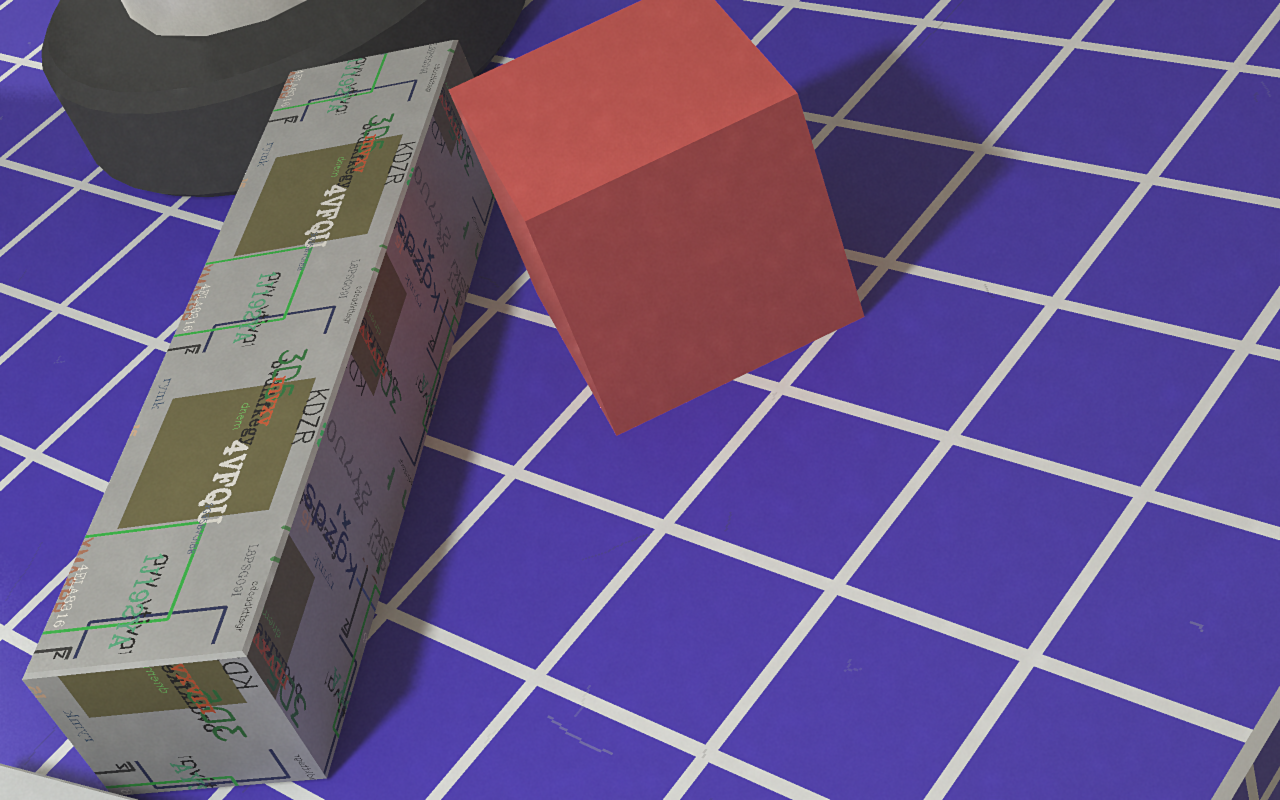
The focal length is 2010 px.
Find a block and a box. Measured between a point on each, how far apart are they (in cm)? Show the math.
Block: pixel (662, 202), depth ≈ 39.2 cm
Box: pixel (276, 444), depth ≈ 39.1 cm
Gap in the image plane ≈ 8.9 cm
Depth gap = 39.2 - 39.1 = 0.1 cm
Distance = sqrt(gap in the image plane^2 + depth gap^2) = sqrt(8.9^2 + 0.1^2) = 8.9 cm
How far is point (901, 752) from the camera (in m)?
0.34
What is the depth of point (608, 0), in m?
0.56
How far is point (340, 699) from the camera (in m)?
0.38
